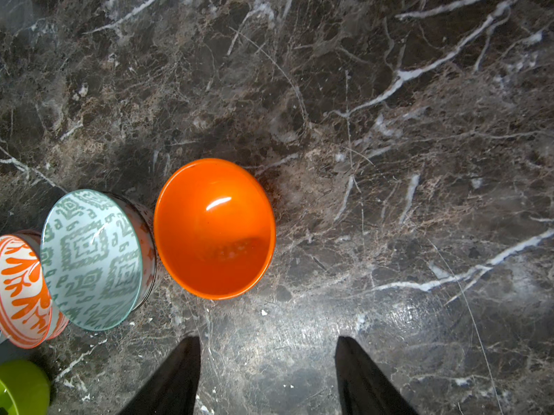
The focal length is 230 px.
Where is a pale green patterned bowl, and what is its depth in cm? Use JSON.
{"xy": [91, 248], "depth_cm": 25.3}
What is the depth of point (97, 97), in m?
0.29
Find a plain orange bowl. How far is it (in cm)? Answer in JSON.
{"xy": [213, 211], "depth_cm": 23.8}
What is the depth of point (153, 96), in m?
0.27
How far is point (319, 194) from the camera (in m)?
0.23
